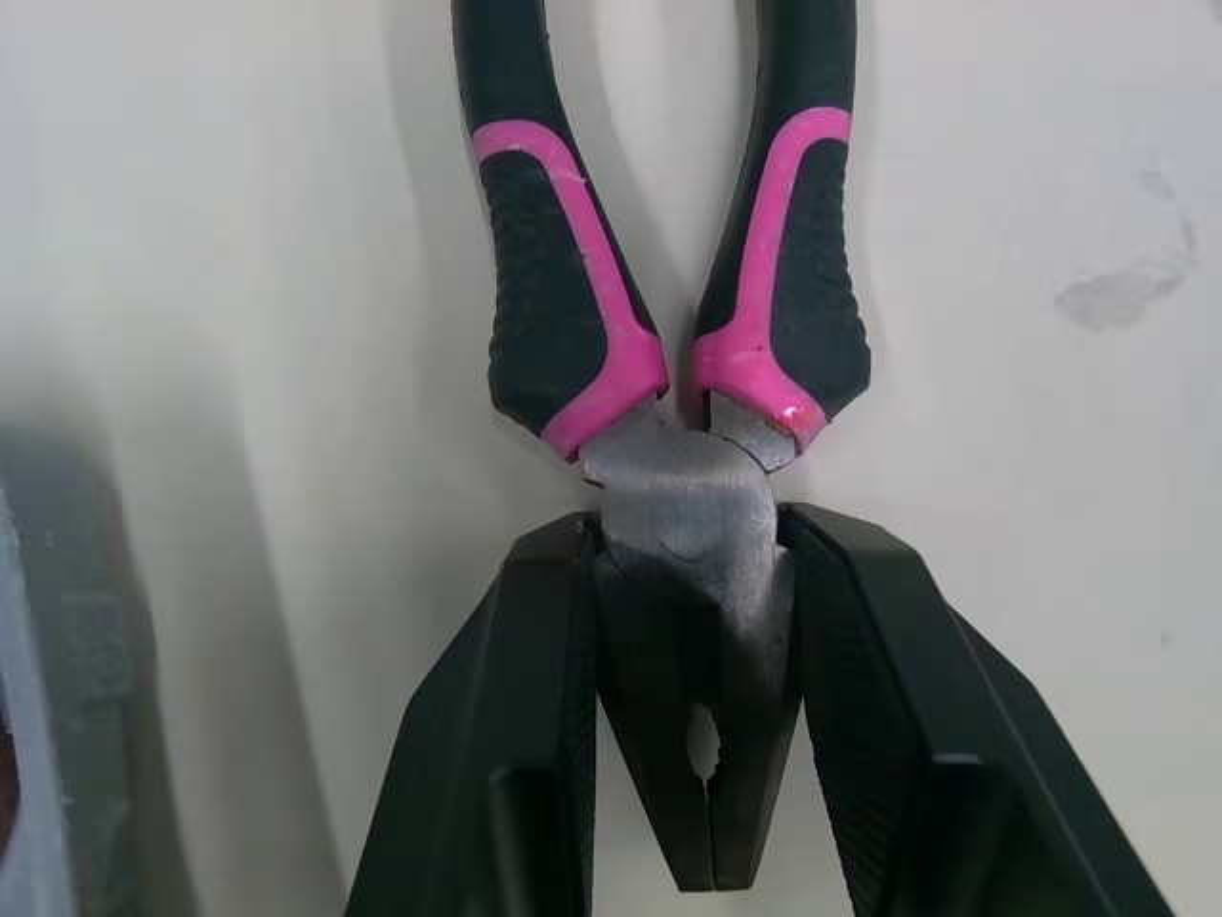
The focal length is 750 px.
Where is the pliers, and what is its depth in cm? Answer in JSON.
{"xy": [680, 597], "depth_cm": 8.5}
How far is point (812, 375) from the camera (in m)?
0.09
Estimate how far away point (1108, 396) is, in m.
0.11
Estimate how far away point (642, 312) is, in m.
0.09
